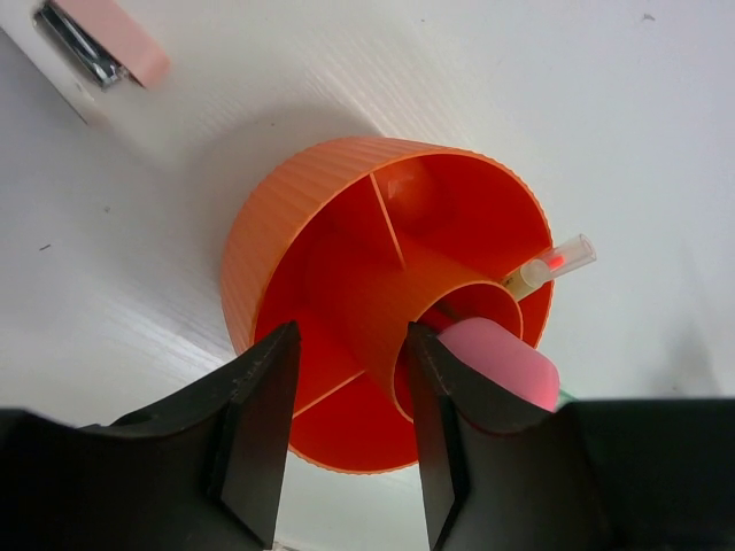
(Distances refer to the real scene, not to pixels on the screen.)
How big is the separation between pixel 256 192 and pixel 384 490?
257mm

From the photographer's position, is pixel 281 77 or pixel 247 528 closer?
pixel 247 528

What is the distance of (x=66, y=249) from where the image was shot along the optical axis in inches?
7.80

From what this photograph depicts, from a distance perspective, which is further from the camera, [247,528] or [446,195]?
[446,195]

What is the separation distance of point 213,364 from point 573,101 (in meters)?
0.290

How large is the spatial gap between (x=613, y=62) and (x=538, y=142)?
0.083 m

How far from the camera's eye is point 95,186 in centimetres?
19.5

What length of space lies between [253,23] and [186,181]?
0.257 feet

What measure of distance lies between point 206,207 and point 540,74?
0.223 metres

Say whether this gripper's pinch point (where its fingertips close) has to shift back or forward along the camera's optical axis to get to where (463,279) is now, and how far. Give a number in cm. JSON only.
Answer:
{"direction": "forward", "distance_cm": 2.3}

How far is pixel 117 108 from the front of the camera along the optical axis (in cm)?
19.0

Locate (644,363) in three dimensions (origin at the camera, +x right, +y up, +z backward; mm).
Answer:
(294, -94, -481)

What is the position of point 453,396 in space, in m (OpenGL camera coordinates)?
(0.015, -0.022, -0.083)

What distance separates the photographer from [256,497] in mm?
97

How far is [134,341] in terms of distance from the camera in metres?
0.225

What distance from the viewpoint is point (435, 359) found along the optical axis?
0.348 ft

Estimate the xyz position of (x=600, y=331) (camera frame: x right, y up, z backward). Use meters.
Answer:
(0.214, -0.052, -0.419)

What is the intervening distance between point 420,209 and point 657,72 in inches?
9.23

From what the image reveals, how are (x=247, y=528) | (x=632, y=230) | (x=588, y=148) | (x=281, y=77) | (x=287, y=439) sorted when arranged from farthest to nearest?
1. (x=632, y=230)
2. (x=588, y=148)
3. (x=281, y=77)
4. (x=287, y=439)
5. (x=247, y=528)

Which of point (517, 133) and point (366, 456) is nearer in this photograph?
point (366, 456)

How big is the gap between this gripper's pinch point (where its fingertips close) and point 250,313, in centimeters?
3.7

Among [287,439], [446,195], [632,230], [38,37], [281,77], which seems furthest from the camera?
[632,230]

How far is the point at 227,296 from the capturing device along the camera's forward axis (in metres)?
0.203

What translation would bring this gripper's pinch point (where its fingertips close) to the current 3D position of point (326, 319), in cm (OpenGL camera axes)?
(-1.6, -0.3, -7.4)

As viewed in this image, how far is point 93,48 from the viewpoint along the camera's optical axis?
0.586 ft

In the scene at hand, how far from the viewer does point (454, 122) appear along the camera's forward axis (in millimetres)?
269

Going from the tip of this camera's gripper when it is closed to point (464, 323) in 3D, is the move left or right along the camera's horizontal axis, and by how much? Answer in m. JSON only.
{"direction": "right", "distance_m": 0.042}
